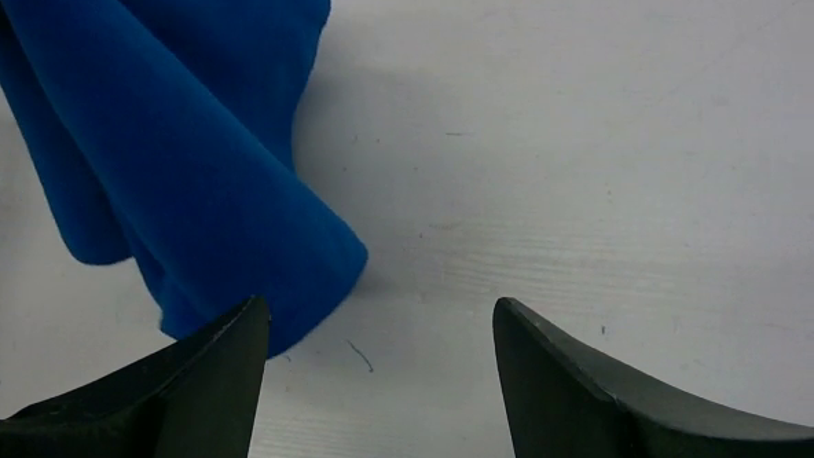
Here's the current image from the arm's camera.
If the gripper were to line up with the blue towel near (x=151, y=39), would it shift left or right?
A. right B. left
B. left
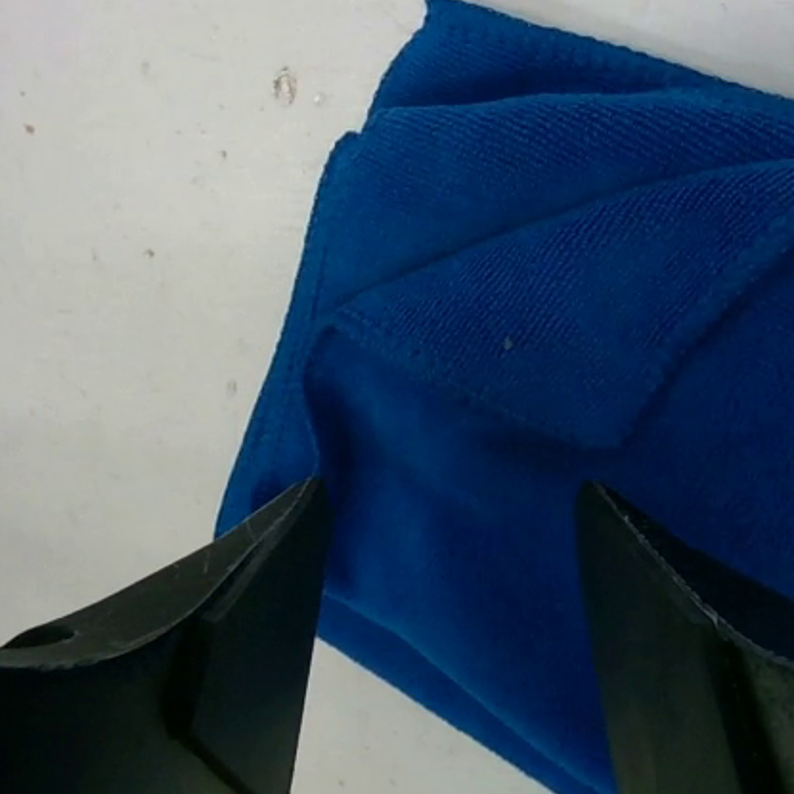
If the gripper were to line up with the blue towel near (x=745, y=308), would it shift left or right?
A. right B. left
A. right
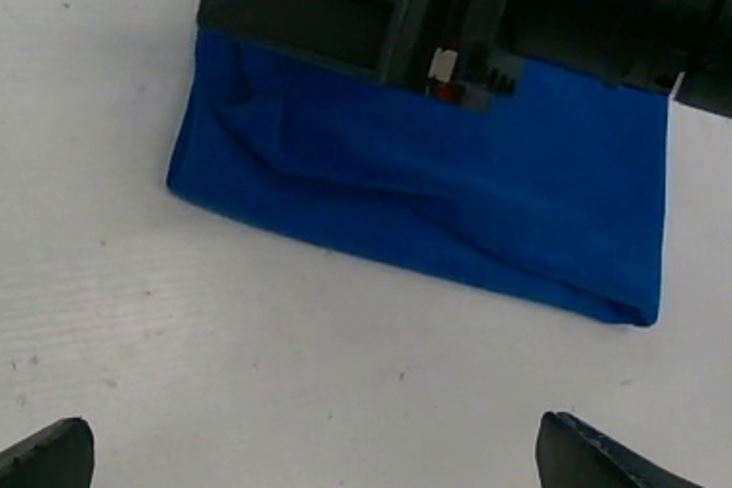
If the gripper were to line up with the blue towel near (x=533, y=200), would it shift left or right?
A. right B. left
A. right
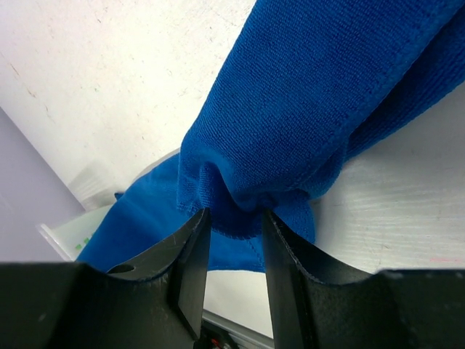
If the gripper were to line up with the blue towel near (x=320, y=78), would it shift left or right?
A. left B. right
B. right
